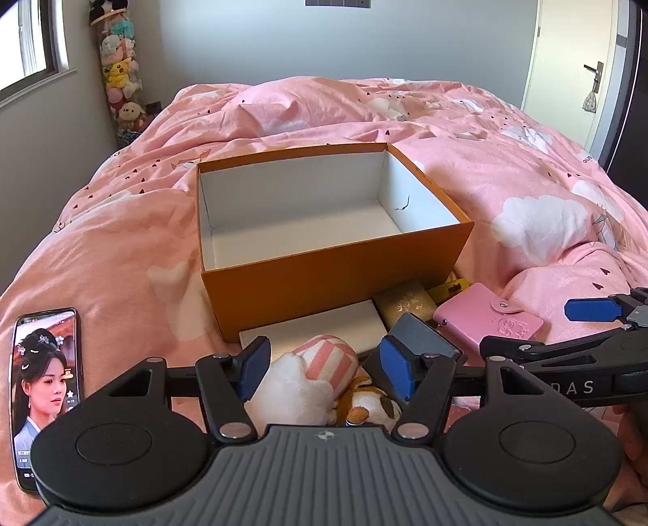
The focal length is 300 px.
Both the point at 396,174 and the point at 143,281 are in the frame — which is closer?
the point at 143,281

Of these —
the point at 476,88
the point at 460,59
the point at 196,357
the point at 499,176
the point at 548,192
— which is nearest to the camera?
the point at 196,357

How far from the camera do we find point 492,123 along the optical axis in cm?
86.7

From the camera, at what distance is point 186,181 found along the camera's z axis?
0.466m

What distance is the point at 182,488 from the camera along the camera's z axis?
0.041 meters

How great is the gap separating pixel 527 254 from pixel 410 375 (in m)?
0.334

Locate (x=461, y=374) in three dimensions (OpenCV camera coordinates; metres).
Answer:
(0.045, 0.034, 0.089)

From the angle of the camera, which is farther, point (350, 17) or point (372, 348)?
point (350, 17)

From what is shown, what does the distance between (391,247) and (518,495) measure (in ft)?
0.871

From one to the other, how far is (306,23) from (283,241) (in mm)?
1888

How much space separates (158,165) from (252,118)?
28.7cm

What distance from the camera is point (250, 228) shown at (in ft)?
1.469

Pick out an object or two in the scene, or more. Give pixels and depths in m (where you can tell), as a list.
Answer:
- pink quilt (122, 242): 0.286 m
- gold box (405, 302): 0.325 m
- door (583, 80)
- small orange-and-brown plush (365, 405): 0.230 m
- open orange box (336, 278): 0.298 m
- pink-striped white plush (316, 364): 0.233 m

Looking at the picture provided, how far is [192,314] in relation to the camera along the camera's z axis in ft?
0.994

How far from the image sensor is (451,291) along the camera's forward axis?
1.106ft

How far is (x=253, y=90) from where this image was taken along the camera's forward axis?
0.757 meters

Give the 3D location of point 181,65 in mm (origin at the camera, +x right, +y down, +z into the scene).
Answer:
(-975, -1397, 1534)

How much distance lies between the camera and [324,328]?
31.8 cm
